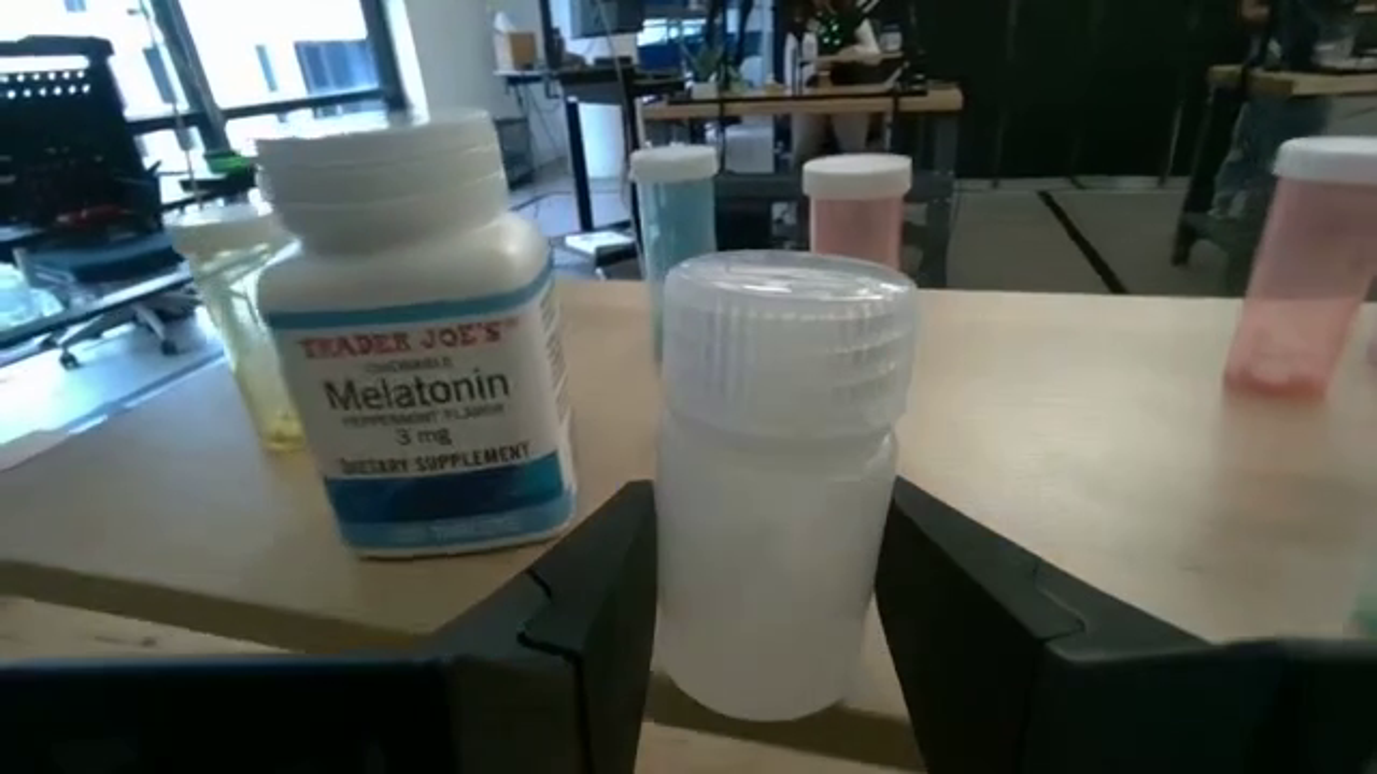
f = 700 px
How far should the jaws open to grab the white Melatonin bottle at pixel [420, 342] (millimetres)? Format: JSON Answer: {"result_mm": 50}
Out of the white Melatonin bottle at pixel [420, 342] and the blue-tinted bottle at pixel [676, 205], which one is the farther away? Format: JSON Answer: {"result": "blue-tinted bottle"}
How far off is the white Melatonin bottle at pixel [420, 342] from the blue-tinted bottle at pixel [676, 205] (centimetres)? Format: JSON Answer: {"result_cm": 10.9}
